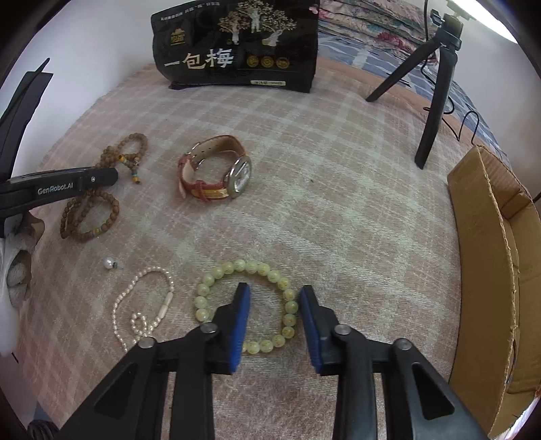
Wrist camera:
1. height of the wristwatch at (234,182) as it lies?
20mm
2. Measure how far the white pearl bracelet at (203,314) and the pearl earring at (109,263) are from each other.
89mm
